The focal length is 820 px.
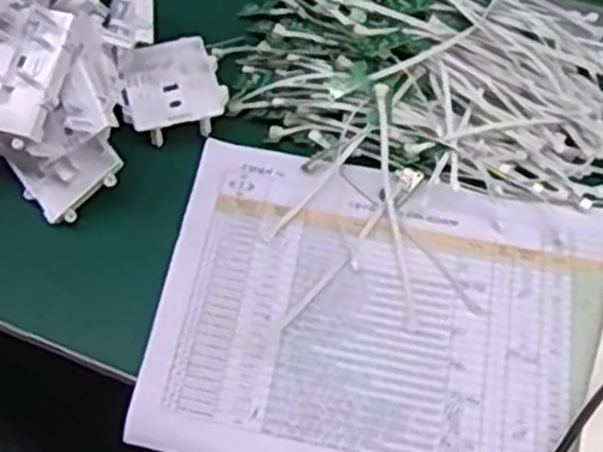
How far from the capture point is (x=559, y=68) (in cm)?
55.5

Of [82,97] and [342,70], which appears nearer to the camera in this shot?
[82,97]

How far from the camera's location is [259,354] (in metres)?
0.481

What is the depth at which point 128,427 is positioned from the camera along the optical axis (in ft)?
1.490

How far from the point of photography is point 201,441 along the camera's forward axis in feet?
1.493

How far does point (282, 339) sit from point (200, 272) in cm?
6.6

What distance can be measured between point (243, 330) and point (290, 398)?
0.049m

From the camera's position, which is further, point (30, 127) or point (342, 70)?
point (342, 70)

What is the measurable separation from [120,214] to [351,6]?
0.212 meters

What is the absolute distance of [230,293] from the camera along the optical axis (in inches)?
19.67

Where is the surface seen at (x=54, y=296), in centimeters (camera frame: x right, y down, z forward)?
(-16.5, 4.7, 53.5)

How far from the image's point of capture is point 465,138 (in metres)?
0.534

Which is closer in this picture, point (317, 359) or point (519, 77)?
point (317, 359)

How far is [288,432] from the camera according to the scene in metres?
0.460

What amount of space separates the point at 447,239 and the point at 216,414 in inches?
7.19

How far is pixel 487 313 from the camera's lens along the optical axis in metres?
0.504

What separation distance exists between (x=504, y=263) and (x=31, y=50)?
317 millimetres

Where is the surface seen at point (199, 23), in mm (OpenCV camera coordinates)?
(-76, -150, 603)

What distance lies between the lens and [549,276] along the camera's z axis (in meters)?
0.518

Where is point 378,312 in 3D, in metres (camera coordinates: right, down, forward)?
(0.045, 0.051, 0.499)

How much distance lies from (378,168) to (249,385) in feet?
0.534
